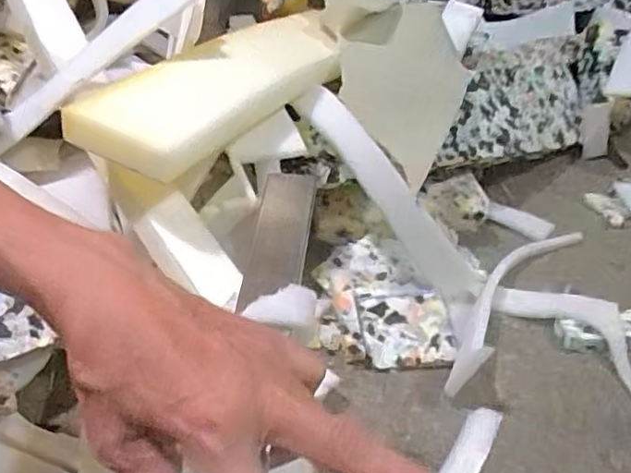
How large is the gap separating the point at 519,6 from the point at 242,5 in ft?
2.286

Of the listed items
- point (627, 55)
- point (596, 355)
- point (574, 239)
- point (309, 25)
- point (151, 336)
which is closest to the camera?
point (151, 336)

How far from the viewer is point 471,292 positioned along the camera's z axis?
72.6 centimetres

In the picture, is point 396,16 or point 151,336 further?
point 396,16

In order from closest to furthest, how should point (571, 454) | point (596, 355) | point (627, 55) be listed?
point (571, 454) → point (596, 355) → point (627, 55)

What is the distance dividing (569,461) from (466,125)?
0.395 meters

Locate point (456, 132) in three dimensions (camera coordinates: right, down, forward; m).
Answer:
(0.163, -0.121, 0.763)

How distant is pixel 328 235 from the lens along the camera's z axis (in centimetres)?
75.5

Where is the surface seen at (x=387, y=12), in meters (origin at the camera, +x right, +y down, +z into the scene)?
(0.085, -0.275, 0.791)

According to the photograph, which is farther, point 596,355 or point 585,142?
point 585,142

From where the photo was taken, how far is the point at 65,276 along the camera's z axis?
24.9 centimetres

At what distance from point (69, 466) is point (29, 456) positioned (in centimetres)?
3.7

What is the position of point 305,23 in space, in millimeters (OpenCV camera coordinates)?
(-16, -261, 774)

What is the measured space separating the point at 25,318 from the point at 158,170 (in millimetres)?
188

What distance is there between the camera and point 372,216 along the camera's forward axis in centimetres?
74.4

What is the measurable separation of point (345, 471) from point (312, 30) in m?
0.614

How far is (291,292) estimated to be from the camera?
307mm

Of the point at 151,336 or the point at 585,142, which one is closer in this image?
the point at 151,336

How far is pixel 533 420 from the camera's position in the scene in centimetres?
61.2

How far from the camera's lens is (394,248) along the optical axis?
719 mm

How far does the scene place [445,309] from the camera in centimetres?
67.9

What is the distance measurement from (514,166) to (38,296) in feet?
2.592

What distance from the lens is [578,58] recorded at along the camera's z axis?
1091 mm
